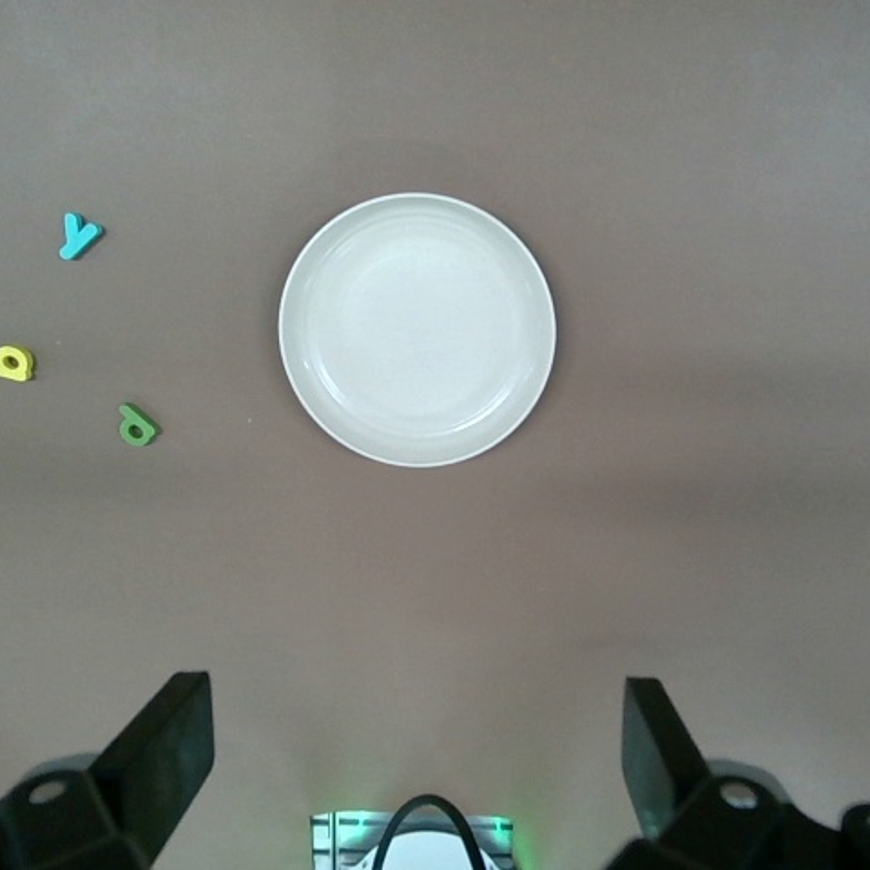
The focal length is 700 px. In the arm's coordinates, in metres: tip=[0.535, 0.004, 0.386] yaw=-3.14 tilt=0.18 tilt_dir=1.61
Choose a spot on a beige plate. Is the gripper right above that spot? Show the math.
Beige plate: pixel (415, 327)
Spot straight below the gripper: (446, 367)
Error right in the image ≈ -0.022 m
Error up in the image ≈ 0.031 m
Image right, in the arm's axes = (cos(yaw), sin(yaw)) = (cos(-3.14), sin(-3.14)) = (-1.000, -0.002)
Image up, in the arm's axes = (-sin(yaw), cos(yaw)) = (0.002, -1.000)
Move = error right × image right + error up × image up = -0.022 × (-1.000, -0.002) + 0.031 × (0.002, -1.000) = (0.022, -0.031) m
Goal = tip + move = (0.535, 0.004) + (0.022, -0.031) = (0.557, -0.027) m
Length of the move = √(0.022² + (-0.031)²) = 0.038 m
Lined up (within 0.02 m)? 0.038 ≥ 0.02, so no
